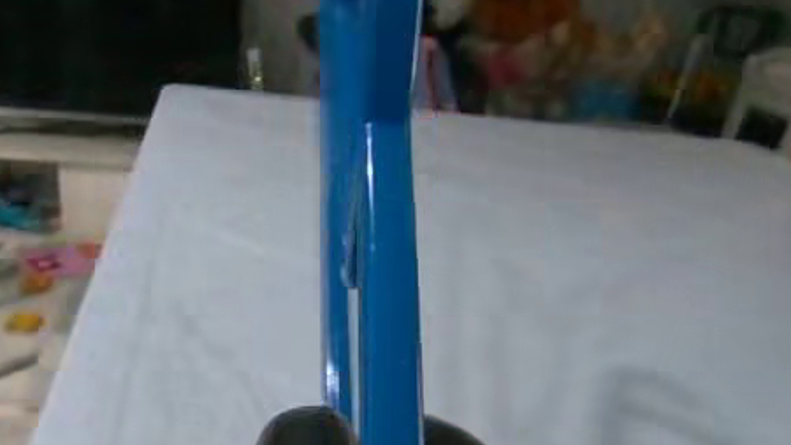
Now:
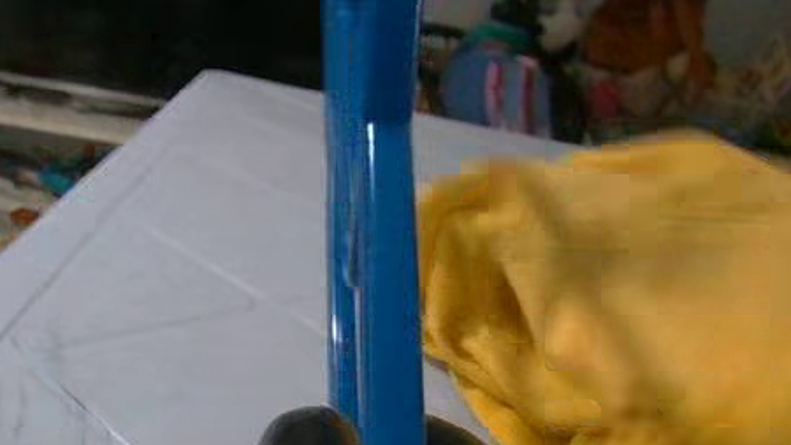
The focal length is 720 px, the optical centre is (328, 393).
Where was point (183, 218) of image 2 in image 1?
[219, 215]
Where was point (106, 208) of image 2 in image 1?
[153, 214]
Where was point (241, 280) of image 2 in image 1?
[291, 258]
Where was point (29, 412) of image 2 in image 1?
[193, 368]
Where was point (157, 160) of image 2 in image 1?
[169, 170]
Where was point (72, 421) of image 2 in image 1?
[227, 370]
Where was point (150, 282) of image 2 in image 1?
[223, 268]
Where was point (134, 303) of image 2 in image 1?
[220, 285]
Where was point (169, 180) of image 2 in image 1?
[189, 185]
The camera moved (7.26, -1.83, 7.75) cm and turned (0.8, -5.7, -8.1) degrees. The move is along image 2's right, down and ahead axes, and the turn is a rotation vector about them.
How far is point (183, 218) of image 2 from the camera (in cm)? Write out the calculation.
Same point in image 1: (219, 215)
Lens distortion: small
Without the rotation = (219, 215) rotated by (-0.8, 5.7, 8.1) degrees = (316, 219)
Disparity in x = 316 − 183 = 133 px
Pixels from centre = 316 − 328 = -12 px
Depth = (focal length × move right − pixels from centre × move ahead) / disparity = (720 × 7.26 − (-12) × 7.75) / 133 = (5227.2 − (-93)) / 133 = 5320.2 / 133 = 40.0 cm
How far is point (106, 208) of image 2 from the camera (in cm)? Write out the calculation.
Same point in image 1: (153, 214)
Lens distortion: small
Without the rotation = (153, 214) rotated by (-0.8, 5.7, 8.1) degrees = (253, 210)
Disparity in x = 253 − 106 = 147 px
Pixels from centre = 253 − 328 = -75 px
Depth = (focal length × move right − pixels from centre × move ahead) / disparity = (720 × 7.26 − (-75) × 7.75) / 147 = (5227.2 − (-581.25)) / 147 = 5808.45 / 147 = 39.5 cm
